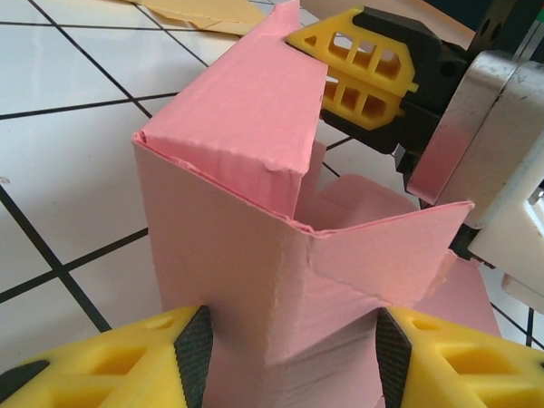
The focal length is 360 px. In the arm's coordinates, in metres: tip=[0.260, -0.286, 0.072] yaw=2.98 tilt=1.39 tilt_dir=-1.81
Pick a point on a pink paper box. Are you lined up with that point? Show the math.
Pink paper box: pixel (293, 267)
Going straight down, the gripper lands at: (293, 323)
Offset right in the image ≈ -0.013 m
Offset up in the image ≈ -0.007 m (as if seen from straight overhead; perspective puts the point's pixel above the landing spot)
Image right, in the arm's axes = (cos(yaw), sin(yaw)) = (cos(2.98), sin(2.98)) = (-0.987, 0.161)
Image up, in the arm's axes = (-sin(yaw), cos(yaw)) = (-0.161, -0.987)
Move = offset right · image right + offset up · image up = -0.013 · (-0.987, 0.161) + (-0.007) · (-0.161, -0.987) = (0.014, 0.005) m
Target = tip + move = (0.260, -0.286) + (0.014, 0.005) = (0.274, -0.281) m
Distance to move = √(0.014² + 0.005²) = 0.015 m
Lined up (within 0.02 m)? 0.015 < 0.02, so yes
